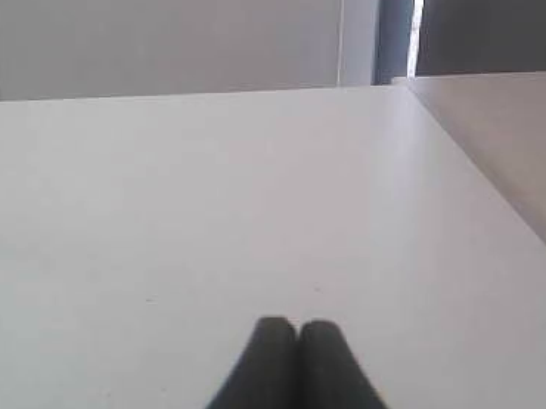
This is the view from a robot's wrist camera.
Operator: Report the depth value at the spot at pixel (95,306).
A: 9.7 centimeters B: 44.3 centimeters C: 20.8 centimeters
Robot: B: 44.3 centimeters
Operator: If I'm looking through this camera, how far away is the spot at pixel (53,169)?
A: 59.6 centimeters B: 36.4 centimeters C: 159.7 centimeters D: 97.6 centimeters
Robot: A: 59.6 centimeters
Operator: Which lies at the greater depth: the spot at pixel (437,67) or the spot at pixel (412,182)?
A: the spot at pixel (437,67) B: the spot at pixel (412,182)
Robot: A: the spot at pixel (437,67)
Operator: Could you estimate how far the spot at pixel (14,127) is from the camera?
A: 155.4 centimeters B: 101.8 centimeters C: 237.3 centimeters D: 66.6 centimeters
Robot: D: 66.6 centimeters
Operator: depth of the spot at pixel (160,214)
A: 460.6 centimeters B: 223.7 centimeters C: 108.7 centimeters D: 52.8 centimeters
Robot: D: 52.8 centimeters
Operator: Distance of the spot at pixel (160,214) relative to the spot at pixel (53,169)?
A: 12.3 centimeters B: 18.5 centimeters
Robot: A: 12.3 centimeters
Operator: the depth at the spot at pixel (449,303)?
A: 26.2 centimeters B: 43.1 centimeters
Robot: B: 43.1 centimeters
